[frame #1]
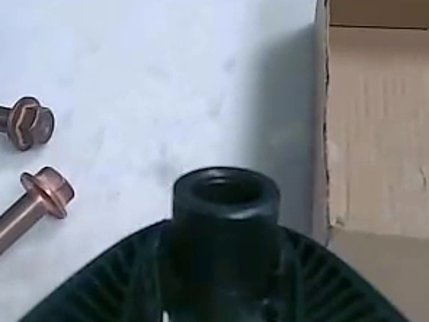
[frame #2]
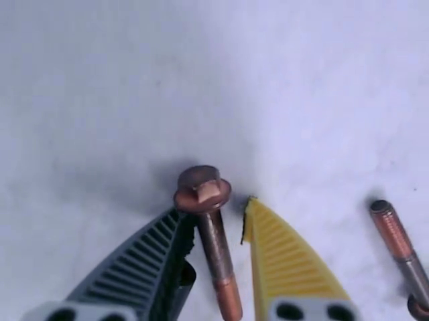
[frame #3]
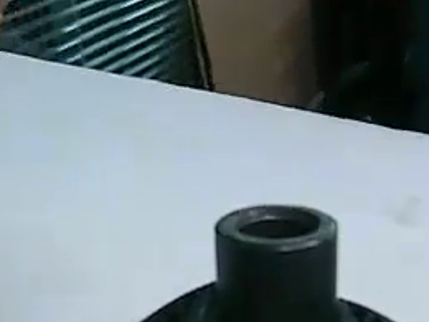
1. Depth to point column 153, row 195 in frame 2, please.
Approximately 111 mm.
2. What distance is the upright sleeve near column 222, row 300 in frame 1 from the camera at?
Approximately 120 mm.
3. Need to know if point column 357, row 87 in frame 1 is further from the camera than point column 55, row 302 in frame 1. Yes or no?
Yes.
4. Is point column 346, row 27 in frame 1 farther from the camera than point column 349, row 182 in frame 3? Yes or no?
No.
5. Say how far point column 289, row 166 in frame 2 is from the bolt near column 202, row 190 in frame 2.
Approximately 36 mm.
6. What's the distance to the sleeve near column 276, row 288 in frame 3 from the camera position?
Approximately 115 mm.
